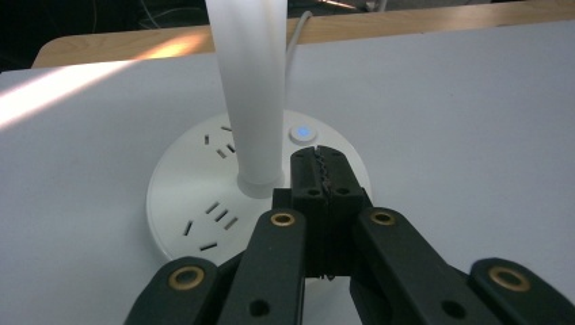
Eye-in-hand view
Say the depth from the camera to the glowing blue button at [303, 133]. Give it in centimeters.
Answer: Approximately 17.3 cm.
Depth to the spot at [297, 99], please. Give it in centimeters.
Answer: Approximately 24.2 cm.
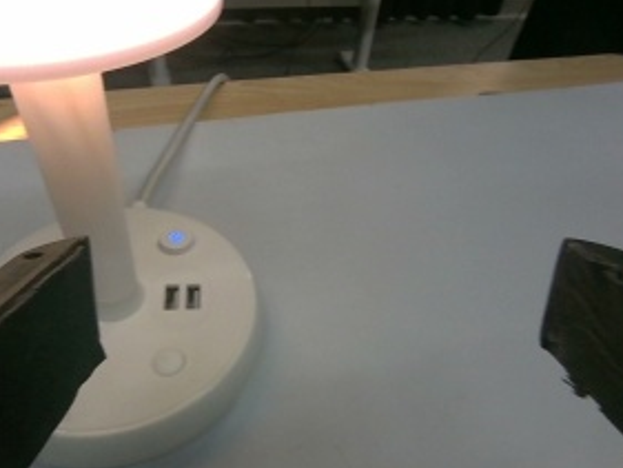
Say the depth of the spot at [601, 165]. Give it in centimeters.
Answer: Approximately 36.3 cm.
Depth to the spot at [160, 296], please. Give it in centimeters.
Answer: Approximately 19.2 cm.
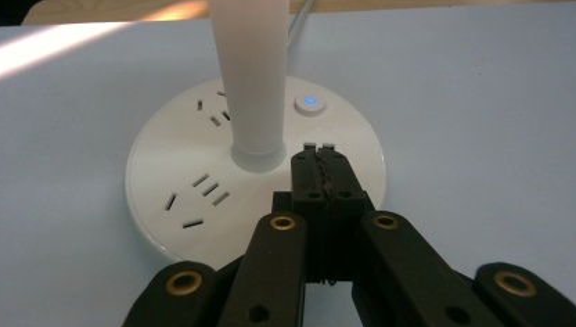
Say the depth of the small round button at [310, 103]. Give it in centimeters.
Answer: Approximately 15.3 cm.
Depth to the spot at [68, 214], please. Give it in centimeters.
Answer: Approximately 14.6 cm.
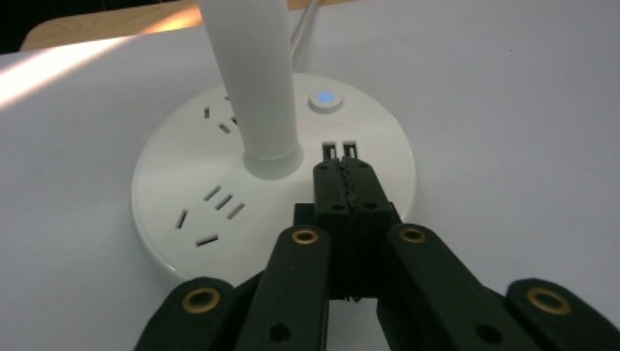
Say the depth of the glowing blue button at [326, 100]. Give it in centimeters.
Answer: Approximately 14.8 cm.
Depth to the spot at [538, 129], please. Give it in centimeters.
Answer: Approximately 17.6 cm.
